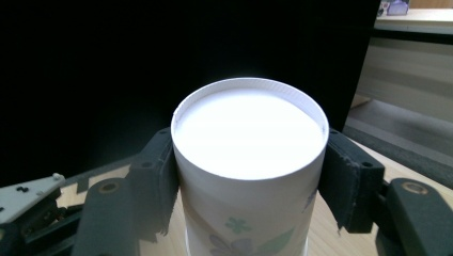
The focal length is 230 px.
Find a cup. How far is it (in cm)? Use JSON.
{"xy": [249, 128], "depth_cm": 8.5}
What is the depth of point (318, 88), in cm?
127.6
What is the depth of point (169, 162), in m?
0.081
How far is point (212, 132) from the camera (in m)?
0.084
